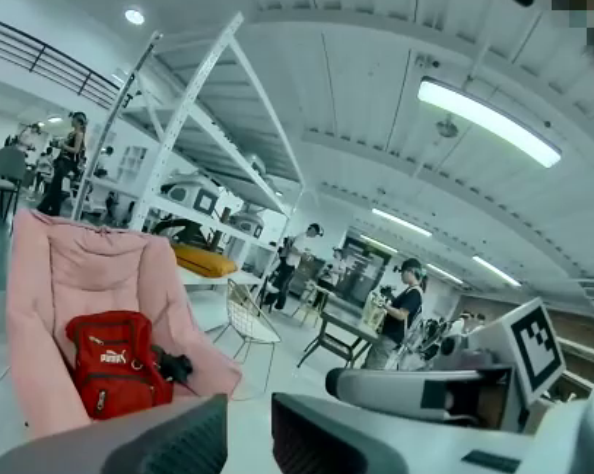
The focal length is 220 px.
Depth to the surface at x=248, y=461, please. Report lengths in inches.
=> About 27.6in.
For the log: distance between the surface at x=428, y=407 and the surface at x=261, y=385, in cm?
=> About 168.2cm.
